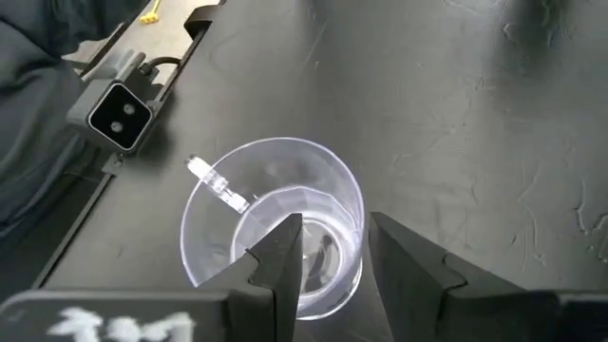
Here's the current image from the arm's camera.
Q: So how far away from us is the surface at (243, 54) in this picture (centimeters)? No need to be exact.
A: 29 centimeters
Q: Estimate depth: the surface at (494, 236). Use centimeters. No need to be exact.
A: 18 centimeters
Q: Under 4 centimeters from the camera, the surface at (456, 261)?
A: no
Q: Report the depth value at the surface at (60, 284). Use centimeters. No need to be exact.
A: 22 centimeters
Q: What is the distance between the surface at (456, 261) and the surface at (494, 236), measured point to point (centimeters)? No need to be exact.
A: 14 centimeters
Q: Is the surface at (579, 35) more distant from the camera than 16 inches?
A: no
